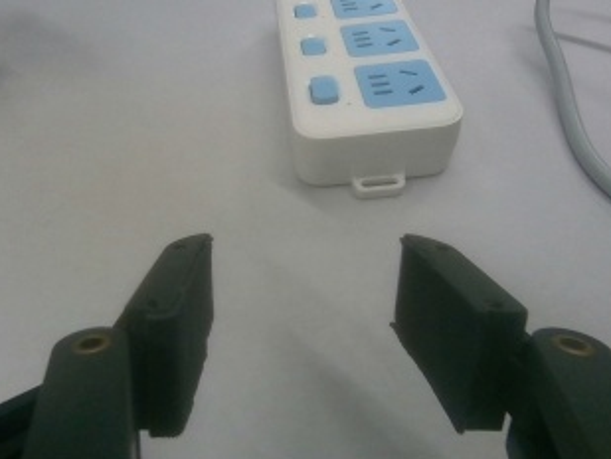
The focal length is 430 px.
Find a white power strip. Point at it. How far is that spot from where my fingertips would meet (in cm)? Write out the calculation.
Where the fingertips would meet: pixel (302, 262), depth ≈ 11.2 cm
White power strip: pixel (374, 105), depth ≈ 18.2 cm
Forward = object depth − fingertip depth = 18.2 − 11.2 = 7.0 cm
Right of the fingertips ≈ 3.6 cm
Down from the fingertips ≈ -6.2 cm
Total distance = √(forward² + right² + down²) = √(7.0² + 3.6² + (-6.2)²) = 10.0 cm
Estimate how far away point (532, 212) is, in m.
0.175
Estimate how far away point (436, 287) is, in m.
0.082
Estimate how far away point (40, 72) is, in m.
0.288
